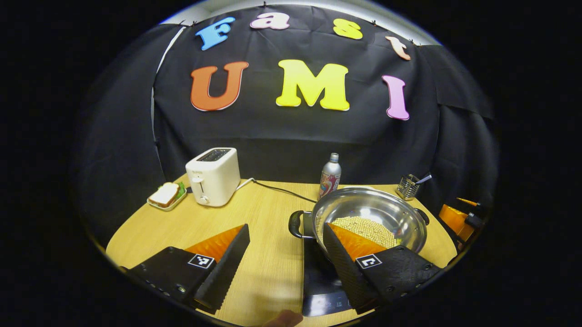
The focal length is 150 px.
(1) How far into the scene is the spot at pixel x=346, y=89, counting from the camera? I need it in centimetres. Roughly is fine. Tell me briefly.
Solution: Estimated at 56 cm.
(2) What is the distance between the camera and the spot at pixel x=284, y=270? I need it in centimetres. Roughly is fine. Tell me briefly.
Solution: Its depth is about 23 cm.
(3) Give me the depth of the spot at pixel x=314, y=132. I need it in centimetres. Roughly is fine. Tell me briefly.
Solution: Close to 64 cm.
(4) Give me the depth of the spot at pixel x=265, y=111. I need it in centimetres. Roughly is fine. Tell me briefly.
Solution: 60 cm, roughly.
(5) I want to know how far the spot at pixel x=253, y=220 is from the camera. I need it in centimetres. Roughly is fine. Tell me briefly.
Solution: 38 cm or so.
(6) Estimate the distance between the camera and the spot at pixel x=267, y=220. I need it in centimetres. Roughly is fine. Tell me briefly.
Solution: That's 38 cm.
